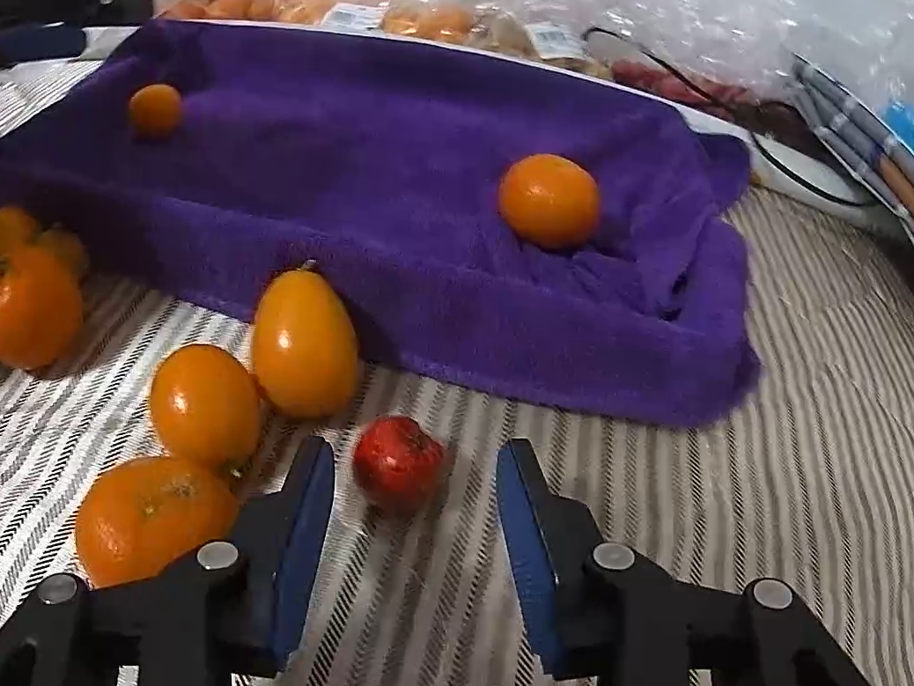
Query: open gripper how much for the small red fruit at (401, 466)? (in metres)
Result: 0.025 meters
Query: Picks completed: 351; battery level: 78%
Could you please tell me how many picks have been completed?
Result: 351 picks
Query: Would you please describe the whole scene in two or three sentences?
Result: A gripper with dark fingers reaches over a striped cloth where several pieces of fruit are lying. Beyond it is an area covered in purple fabric with a couple of orange fruits on it. Clear plastic packaging and a dark cable can be seen in the background.
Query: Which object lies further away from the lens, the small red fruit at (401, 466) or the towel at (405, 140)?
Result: the towel
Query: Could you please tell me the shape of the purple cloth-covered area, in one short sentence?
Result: It is roughly rectangular.
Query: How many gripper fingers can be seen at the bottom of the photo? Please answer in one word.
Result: Two
